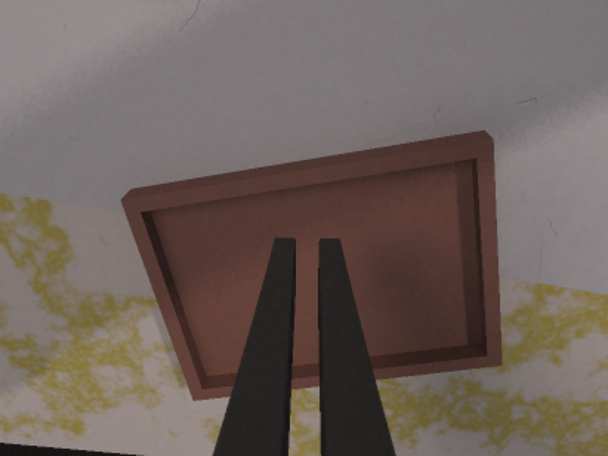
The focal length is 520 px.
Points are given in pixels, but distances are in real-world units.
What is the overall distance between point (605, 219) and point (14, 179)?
22.8cm

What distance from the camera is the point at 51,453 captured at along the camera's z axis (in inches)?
22.51

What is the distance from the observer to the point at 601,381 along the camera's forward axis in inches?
9.21

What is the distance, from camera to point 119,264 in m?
0.220

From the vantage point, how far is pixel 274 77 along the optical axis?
182 mm

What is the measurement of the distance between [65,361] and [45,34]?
145 millimetres

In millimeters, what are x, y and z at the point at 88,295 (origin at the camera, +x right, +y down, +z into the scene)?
(-93, 29, 228)

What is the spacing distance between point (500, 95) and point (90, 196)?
6.18 inches

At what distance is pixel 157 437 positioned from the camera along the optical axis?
10.33 inches

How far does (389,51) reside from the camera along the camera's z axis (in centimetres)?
17.6

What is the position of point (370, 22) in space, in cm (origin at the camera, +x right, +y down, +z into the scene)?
(2.2, -6.8, 17.3)

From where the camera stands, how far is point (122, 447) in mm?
267

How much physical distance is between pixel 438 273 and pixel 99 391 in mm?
168

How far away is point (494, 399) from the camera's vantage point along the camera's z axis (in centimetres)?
24.1
